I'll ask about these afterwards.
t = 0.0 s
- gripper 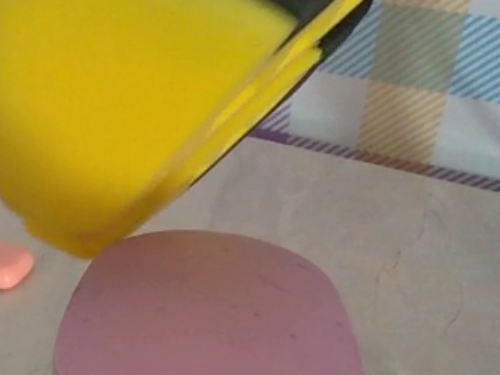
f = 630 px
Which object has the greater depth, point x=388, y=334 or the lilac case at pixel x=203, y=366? Point x=388, y=334
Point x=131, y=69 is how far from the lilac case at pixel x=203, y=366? 3.4 cm
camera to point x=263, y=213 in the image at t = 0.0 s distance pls 61.6 cm
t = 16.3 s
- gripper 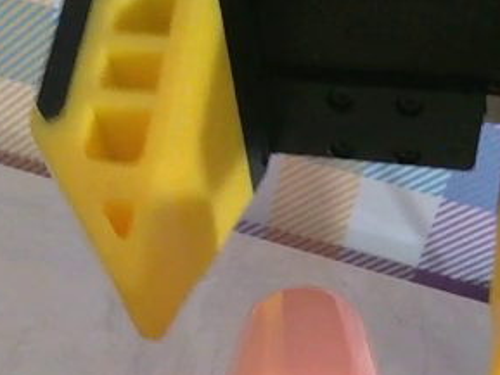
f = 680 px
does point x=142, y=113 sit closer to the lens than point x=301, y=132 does Yes
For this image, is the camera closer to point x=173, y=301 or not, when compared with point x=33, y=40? Yes
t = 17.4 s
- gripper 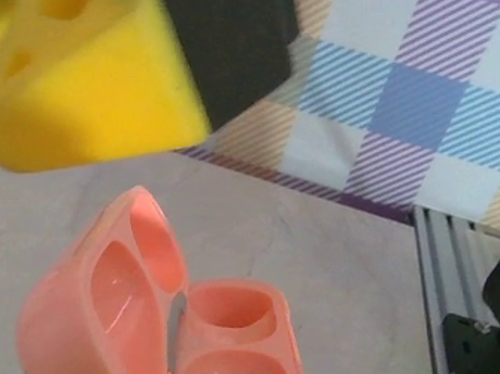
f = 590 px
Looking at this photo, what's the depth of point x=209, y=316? 10.9 cm
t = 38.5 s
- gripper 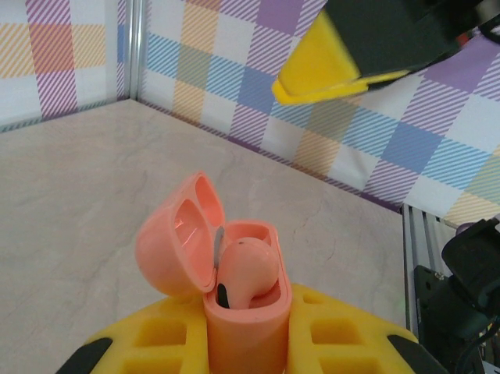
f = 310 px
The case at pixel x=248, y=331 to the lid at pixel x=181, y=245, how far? 2.3 cm
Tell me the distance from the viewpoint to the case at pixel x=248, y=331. 6.4 cm
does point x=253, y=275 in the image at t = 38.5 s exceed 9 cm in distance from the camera No
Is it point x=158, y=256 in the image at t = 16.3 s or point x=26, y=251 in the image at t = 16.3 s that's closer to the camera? Point x=158, y=256 in the image at t = 16.3 s
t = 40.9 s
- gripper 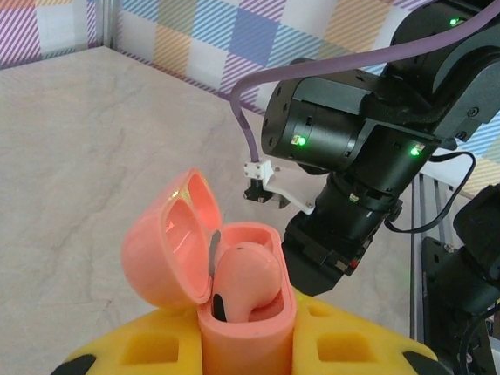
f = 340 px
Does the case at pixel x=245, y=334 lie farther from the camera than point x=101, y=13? No
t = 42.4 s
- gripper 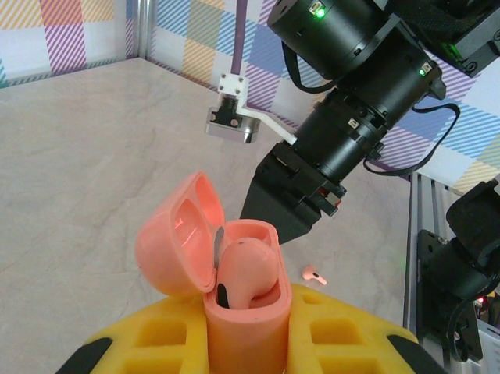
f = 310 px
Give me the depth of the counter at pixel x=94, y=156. 44.6 cm
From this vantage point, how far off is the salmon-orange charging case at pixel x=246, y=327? 6.3 cm
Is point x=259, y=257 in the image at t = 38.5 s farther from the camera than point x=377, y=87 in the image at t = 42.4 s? No
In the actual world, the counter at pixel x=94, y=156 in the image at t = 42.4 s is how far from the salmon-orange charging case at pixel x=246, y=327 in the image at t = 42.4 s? 44.8 cm
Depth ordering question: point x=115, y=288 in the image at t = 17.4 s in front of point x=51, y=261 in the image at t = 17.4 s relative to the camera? Yes
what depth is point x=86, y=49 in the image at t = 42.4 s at 67.2 cm
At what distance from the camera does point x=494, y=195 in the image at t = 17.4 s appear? 73.1 cm
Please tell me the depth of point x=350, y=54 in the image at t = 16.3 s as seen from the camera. 15.5 cm
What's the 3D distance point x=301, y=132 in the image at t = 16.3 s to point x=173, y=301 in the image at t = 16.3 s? 7.1 cm
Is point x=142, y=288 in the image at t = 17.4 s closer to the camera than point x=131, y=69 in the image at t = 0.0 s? No
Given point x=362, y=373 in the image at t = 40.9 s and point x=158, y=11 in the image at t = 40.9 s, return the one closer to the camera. Point x=362, y=373 in the image at t = 40.9 s
